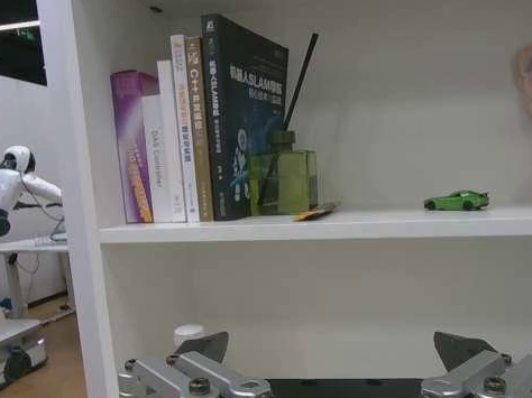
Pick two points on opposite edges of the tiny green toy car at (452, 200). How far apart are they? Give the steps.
Actual size ~ 7.8 cm
Edges: (425, 200), (488, 200)
Size in the image = 488 - 425 = 63 px
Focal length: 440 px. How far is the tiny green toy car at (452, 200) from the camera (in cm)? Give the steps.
Distance from the camera = focal length * actual size / size in the image = 440 * 7.8 / 63 = 54.5 cm
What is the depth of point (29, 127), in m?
4.135
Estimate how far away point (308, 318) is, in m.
0.780
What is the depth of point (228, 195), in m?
0.578
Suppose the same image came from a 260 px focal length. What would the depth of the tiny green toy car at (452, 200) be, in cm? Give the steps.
Distance from the camera = focal length * actual size / size in the image = 260 * 7.8 / 63 = 32.2 cm
